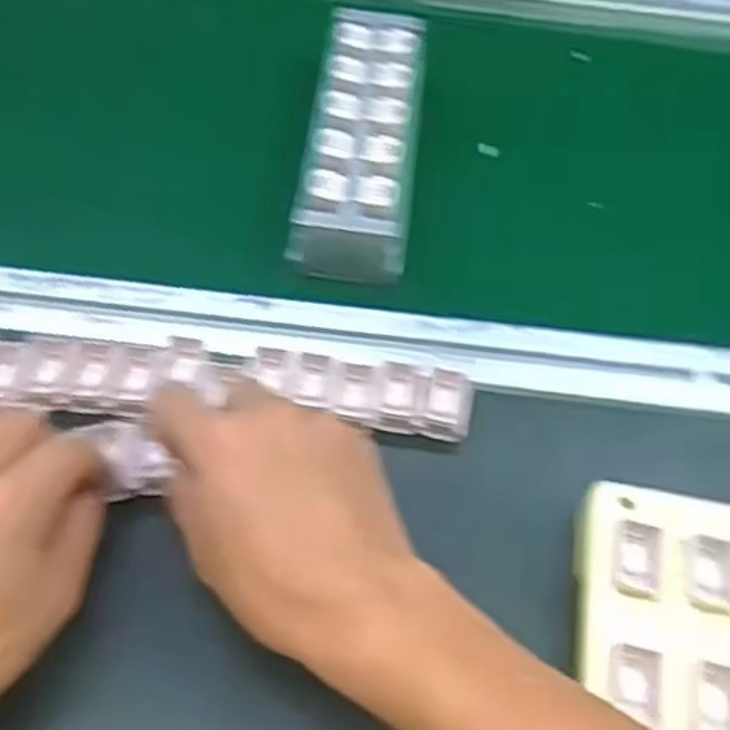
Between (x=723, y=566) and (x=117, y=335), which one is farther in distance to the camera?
(x=117, y=335)

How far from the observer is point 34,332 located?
0.45 meters

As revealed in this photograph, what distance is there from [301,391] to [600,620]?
17.4 centimetres

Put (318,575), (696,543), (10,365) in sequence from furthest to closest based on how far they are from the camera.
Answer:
1. (10,365)
2. (696,543)
3. (318,575)

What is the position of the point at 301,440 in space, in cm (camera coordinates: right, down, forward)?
(-2.4, 2.9, 33.8)

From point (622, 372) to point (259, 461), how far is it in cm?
22.4

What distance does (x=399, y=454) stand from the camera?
0.44 meters

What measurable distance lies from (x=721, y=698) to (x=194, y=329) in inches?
11.51

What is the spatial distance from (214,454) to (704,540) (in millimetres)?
218

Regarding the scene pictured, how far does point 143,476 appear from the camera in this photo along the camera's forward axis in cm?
41.0

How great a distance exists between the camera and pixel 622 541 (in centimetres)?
39.5

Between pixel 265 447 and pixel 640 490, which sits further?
pixel 640 490

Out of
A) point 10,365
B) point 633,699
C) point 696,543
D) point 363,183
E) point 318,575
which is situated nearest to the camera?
point 318,575

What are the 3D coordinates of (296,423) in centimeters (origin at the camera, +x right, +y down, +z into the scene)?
(-2.6, 2.3, 34.3)

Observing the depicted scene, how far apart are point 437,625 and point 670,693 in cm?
12.1

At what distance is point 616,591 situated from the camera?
383 millimetres

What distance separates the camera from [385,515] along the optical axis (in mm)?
341

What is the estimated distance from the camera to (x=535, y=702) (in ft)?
0.92

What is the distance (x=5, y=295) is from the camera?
1.565 feet

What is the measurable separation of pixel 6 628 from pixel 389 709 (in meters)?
0.14

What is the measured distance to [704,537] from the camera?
396 millimetres

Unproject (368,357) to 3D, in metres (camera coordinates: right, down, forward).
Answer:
(0.002, -0.004, 0.458)

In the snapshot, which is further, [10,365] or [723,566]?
[10,365]
